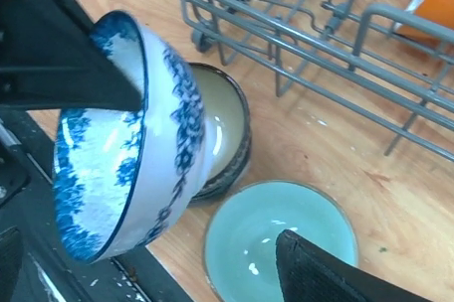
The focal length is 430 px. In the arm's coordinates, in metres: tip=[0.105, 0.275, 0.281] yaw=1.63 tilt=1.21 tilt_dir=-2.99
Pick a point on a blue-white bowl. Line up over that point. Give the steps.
Blue-white bowl: at (146, 194)
Spot straight below the gripper: (221, 290)
Gap right in the image: about -0.003 m
Gap up in the image: about 0.019 m
Image right, in the arm's axes = (cos(yaw), sin(yaw)) = (cos(1.63), sin(1.63)) = (-0.059, 0.998)
Image up, in the arm's axes = (-sin(yaw), cos(yaw)) = (-0.998, -0.059)
Move = gap right * image right + gap up * image up = -0.003 * (-0.059, 0.998) + 0.019 * (-0.998, -0.059) = (-0.019, -0.004) m
New position = tip + move = (0.105, 0.275) + (-0.019, -0.004) = (0.086, 0.271) m
Distance to move = sqrt((-0.019)^2 + (-0.004)^2) = 0.019 m
Lined up before the move (within 0.02 m)? 0.019 < 0.02, so yes
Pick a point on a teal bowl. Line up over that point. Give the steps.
Teal bowl: at (273, 207)
Spot straight below the gripper: (221, 290)
Gap right in the image: about 0.045 m
Gap up in the image: about 0.070 m
Image right, in the arm's axes = (cos(yaw), sin(yaw)) = (cos(1.63), sin(1.63)) = (-0.059, 0.998)
Image up, in the arm's axes = (-sin(yaw), cos(yaw)) = (-0.998, -0.059)
Move = gap right * image right + gap up * image up = 0.045 * (-0.059, 0.998) + 0.070 * (-0.998, -0.059) = (-0.073, 0.041) m
New position = tip + move = (0.105, 0.275) + (-0.073, 0.041) = (0.032, 0.316) m
Distance to move = sqrt((-0.073)^2 + 0.041^2) = 0.084 m
Lined up before the move (within 0.02 m)? 0.084 >= 0.02, so no
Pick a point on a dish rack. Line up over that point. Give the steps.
Dish rack: at (294, 6)
Spot straight below the gripper: (221, 290)
Gap right in the image: about 0.085 m
Gap up in the image: about 0.301 m
Image right, in the arm's axes = (cos(yaw), sin(yaw)) = (cos(1.63), sin(1.63)) = (-0.059, 0.998)
Image up, in the arm's axes = (-sin(yaw), cos(yaw)) = (-0.998, -0.059)
Move = gap right * image right + gap up * image up = 0.085 * (-0.059, 0.998) + 0.301 * (-0.998, -0.059) = (-0.305, 0.067) m
New position = tip + move = (0.105, 0.275) + (-0.305, 0.067) = (-0.200, 0.342) m
Distance to move = sqrt((-0.305)^2 + 0.067^2) = 0.312 m
Lined up before the move (within 0.02 m)? 0.312 >= 0.02, so no
